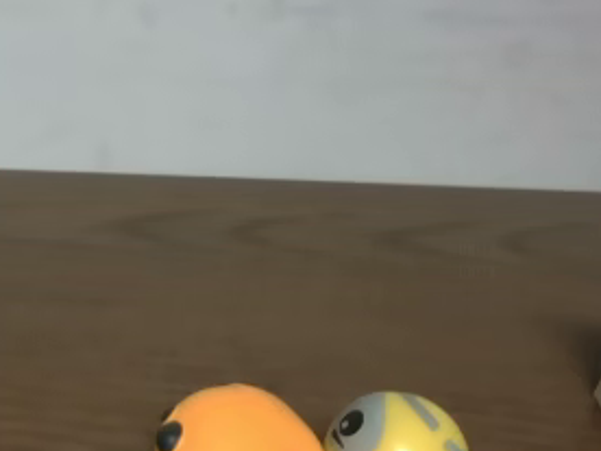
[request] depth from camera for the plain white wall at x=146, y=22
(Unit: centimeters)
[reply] 55.5 cm
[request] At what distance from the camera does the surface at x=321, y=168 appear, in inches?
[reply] 25.1 in
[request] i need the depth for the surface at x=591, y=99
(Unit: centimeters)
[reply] 64.7 cm
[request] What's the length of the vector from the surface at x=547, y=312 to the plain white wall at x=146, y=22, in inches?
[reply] 14.0 in
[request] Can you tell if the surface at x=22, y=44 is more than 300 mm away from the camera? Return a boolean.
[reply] true
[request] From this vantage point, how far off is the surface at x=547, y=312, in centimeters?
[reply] 48.6 cm
